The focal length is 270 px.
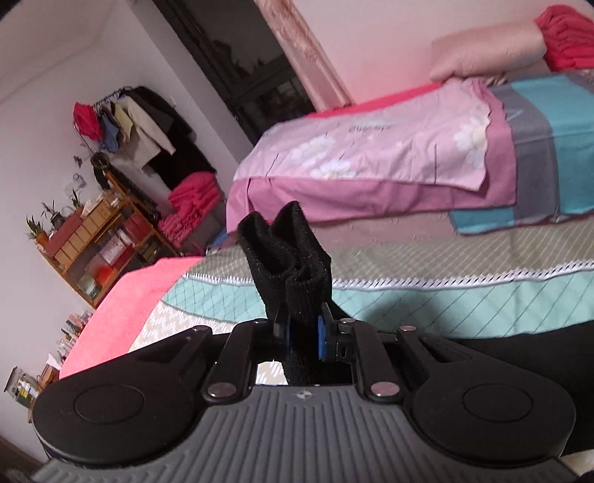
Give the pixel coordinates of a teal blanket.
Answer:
(538, 149)

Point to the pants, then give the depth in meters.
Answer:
[288,260], 0.129 meters

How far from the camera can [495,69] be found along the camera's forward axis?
2.042 ft

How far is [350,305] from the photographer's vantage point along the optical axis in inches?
14.49

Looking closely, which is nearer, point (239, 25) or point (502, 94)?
point (502, 94)

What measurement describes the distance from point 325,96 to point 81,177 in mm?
1718

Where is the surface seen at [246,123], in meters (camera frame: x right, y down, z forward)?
(-0.426, -0.875, 1.910)

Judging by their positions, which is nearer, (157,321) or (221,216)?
(157,321)

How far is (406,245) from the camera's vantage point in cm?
40.4

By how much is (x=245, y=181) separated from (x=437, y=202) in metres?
0.731

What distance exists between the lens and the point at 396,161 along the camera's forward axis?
0.721 meters

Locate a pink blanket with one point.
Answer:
[123, 308]

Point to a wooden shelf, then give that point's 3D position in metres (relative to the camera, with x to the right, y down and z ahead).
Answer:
[93, 238], at (-1.344, -0.015, 1.398)

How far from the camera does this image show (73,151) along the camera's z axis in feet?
4.501

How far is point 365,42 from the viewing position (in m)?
1.009

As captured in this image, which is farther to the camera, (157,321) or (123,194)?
(123,194)

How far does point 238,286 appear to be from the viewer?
526 mm

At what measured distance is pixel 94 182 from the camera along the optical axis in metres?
1.526

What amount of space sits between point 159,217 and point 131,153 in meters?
0.538

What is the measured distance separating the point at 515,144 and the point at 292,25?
1.143 metres

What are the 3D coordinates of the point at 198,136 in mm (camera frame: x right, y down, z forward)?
(-764, -761, 1813)
